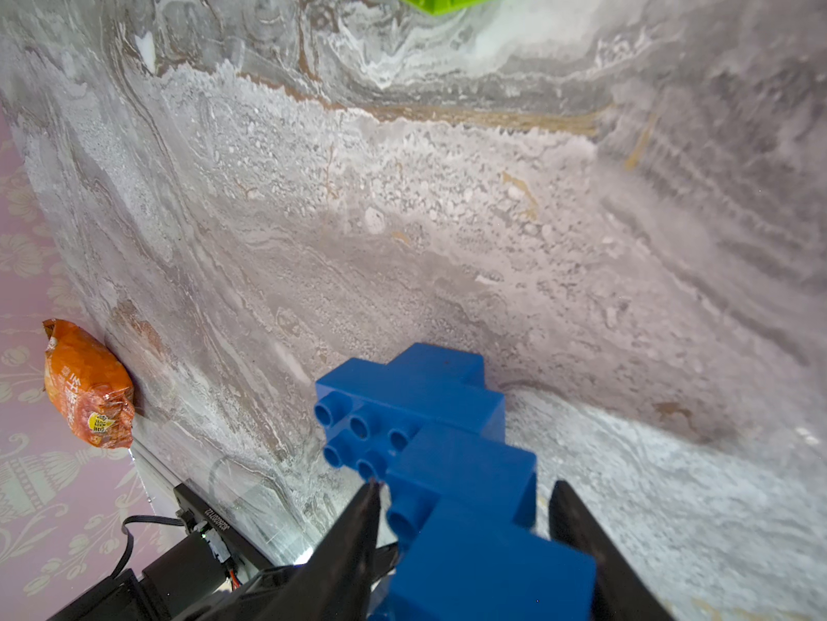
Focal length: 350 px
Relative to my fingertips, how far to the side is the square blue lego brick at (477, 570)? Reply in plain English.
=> With respect to the gripper tips, the lateral displacement of the square blue lego brick at (477, 570) is 0.003 m to the right.
